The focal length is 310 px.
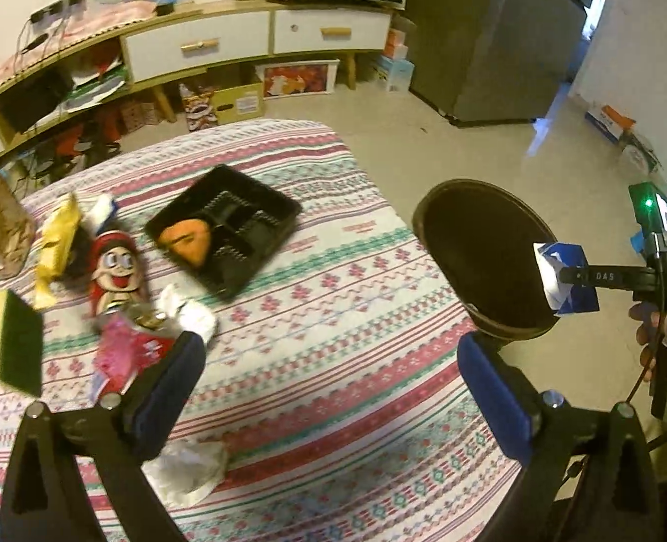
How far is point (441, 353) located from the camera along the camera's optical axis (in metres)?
0.255

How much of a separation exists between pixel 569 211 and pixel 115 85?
164.2cm

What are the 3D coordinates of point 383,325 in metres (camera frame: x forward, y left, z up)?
(0.260, -0.043, -0.047)

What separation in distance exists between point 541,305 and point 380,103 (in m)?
1.039

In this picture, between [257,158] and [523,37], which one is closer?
[257,158]

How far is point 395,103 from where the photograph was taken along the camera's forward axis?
44.51 inches

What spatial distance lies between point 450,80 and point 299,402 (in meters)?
1.255

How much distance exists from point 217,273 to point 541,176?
1.286 metres

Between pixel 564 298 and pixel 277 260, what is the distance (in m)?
0.308

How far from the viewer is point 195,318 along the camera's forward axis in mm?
218

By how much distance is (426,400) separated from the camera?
227 mm

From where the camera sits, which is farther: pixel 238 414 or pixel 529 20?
pixel 529 20

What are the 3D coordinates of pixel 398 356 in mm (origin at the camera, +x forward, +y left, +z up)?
(245, -54, -72)

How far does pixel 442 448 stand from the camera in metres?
0.204

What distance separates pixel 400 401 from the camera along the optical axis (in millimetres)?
224

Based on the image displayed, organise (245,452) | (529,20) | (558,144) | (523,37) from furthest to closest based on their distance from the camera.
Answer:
1. (558,144)
2. (523,37)
3. (529,20)
4. (245,452)

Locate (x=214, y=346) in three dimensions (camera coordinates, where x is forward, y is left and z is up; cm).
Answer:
(23.1, 9.6, -6.2)

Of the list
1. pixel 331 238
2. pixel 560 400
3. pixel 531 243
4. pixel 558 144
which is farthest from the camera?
pixel 558 144

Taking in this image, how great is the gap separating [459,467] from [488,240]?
413 millimetres

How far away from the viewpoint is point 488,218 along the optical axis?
47.2cm

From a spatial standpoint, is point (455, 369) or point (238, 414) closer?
point (238, 414)

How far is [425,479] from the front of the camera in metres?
0.188

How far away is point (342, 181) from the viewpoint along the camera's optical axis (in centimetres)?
36.2
